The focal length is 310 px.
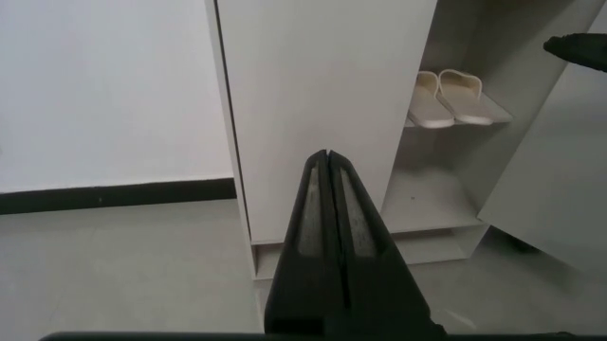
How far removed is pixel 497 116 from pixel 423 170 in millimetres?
253

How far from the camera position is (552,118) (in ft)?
1.786

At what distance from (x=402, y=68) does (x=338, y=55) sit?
0.328ft

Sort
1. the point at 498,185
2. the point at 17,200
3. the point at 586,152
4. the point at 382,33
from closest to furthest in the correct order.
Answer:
the point at 382,33 → the point at 586,152 → the point at 498,185 → the point at 17,200

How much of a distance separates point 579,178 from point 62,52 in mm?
1028

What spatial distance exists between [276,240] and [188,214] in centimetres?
34.2

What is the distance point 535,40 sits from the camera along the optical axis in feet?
1.822

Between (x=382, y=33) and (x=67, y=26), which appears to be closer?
(x=382, y=33)

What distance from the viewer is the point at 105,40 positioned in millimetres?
622

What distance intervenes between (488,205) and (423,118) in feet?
0.922

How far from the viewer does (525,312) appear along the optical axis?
0.729 m

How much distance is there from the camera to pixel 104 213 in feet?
2.872

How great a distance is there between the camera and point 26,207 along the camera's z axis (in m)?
0.854

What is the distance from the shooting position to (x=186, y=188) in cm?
88.7

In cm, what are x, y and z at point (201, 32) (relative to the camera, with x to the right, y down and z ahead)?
(-21.1, -29.4, 63.6)

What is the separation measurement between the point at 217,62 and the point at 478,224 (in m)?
0.654

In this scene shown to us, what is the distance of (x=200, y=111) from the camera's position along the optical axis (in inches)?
29.66

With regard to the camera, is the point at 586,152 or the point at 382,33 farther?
the point at 586,152

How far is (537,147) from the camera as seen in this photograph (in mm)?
576

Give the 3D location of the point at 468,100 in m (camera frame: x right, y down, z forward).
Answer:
(0.333, -0.149, 0.621)

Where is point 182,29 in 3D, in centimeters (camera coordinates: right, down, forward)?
(-24.8, -29.8, 63.0)

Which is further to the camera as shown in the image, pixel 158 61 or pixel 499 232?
pixel 499 232

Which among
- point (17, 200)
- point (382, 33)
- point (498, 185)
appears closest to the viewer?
point (382, 33)
